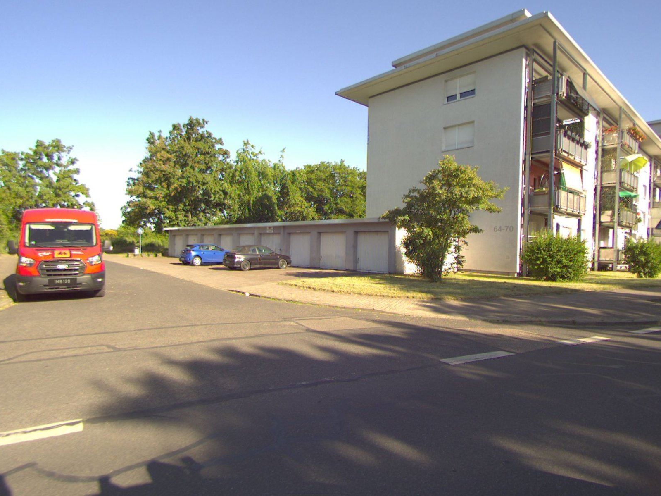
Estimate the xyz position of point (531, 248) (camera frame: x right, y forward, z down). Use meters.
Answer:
(8.82, 18.34, 0.02)

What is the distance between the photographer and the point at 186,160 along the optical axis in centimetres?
4169

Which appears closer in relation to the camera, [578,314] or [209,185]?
[578,314]

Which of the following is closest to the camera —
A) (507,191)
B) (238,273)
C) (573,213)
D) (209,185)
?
(238,273)

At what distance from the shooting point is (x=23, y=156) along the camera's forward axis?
37.9 meters

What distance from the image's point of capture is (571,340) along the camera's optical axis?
7.17m

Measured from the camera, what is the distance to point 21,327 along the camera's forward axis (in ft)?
21.6

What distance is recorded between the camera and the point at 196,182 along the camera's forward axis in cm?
4027

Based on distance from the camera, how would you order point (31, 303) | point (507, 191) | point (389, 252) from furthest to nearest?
point (507, 191) → point (389, 252) → point (31, 303)

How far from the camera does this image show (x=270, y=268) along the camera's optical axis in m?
21.6

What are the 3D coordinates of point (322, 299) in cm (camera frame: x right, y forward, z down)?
(-23, 1114, 135)

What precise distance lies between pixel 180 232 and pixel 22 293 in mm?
29182

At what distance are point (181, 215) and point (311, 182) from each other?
2187 cm

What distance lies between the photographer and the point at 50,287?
9.53 metres

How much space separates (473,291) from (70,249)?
11.3 m

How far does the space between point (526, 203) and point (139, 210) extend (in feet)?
129

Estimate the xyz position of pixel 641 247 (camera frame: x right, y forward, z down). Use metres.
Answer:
(17.56, 23.87, 0.00)

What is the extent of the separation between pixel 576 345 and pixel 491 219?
56.2 ft

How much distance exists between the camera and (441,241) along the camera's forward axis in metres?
15.3

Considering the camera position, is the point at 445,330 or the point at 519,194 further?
the point at 519,194

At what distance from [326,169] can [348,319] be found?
51292 millimetres

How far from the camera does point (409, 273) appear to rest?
60.4ft

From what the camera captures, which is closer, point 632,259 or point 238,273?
point 238,273
